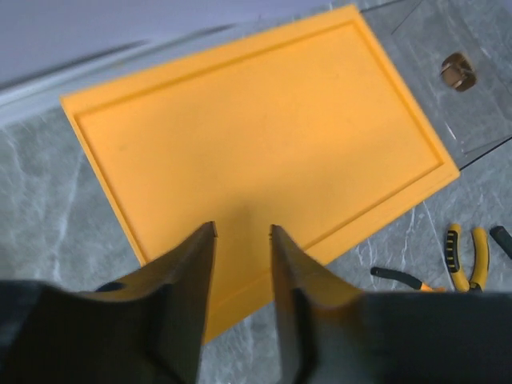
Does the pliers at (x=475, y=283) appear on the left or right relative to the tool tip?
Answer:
right
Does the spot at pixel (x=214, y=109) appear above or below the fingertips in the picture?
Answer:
above
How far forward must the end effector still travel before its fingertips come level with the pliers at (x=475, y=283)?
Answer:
0.079 m
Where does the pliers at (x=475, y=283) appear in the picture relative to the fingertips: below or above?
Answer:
below
